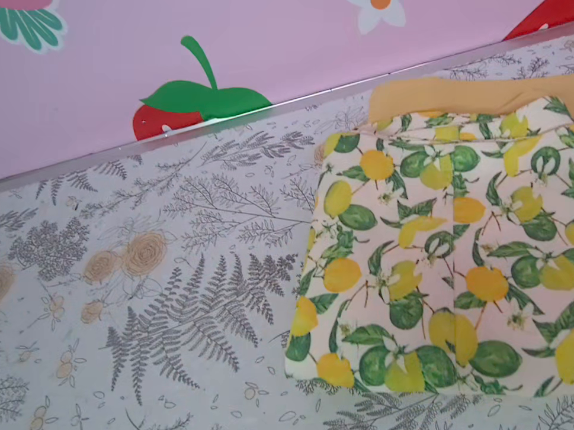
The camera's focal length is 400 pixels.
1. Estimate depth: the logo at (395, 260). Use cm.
There isn't a logo in this view.
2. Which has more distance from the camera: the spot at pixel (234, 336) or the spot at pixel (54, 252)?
The spot at pixel (54, 252) is deeper.
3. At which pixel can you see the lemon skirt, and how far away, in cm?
(501, 257), 20.9 centimeters
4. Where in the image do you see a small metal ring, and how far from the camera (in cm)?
The camera can't see the small metal ring from here.
